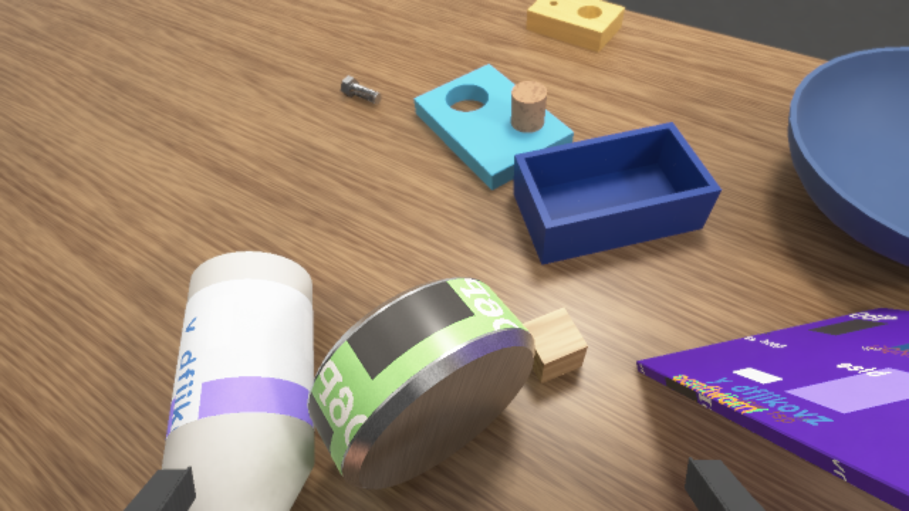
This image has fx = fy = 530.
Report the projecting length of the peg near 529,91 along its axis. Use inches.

0.9

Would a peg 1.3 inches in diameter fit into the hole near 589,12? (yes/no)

No

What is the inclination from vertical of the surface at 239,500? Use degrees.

53

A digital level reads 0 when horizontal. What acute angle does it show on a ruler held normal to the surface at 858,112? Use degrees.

46

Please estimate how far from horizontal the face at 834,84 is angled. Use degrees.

64

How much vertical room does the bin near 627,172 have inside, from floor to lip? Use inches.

1.1

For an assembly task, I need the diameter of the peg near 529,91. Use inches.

0.8

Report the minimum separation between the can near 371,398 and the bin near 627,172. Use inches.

2.2

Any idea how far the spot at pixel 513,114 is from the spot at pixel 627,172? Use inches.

3.0

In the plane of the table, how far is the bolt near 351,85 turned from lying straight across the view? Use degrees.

35

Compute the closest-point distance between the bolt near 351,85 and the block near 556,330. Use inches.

8.0

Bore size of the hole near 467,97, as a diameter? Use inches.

1.1

